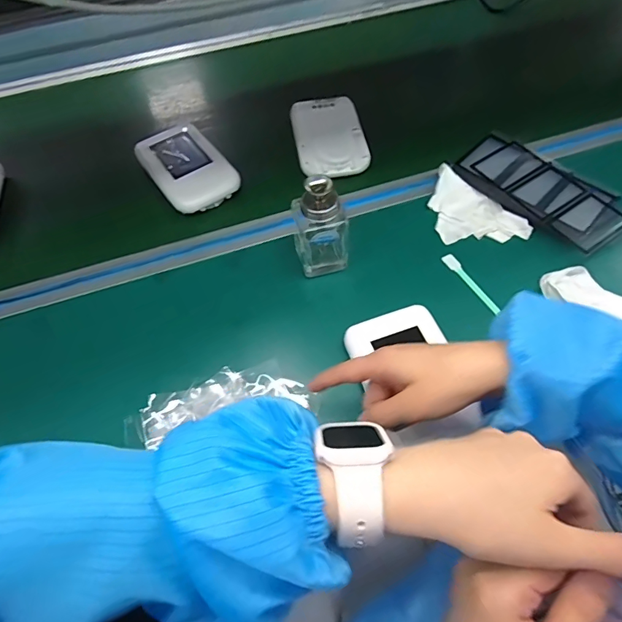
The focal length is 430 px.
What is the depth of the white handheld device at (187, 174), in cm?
59.2
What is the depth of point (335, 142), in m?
0.603
